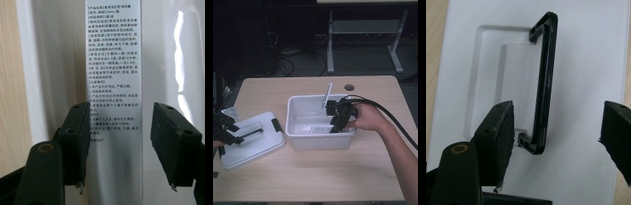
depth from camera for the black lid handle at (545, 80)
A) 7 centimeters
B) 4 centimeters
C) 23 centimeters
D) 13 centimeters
D) 13 centimeters
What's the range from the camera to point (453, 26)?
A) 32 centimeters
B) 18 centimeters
B) 18 centimeters
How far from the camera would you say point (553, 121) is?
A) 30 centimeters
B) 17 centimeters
B) 17 centimeters
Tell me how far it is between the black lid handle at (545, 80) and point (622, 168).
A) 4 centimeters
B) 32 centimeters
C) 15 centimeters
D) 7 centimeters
D) 7 centimeters
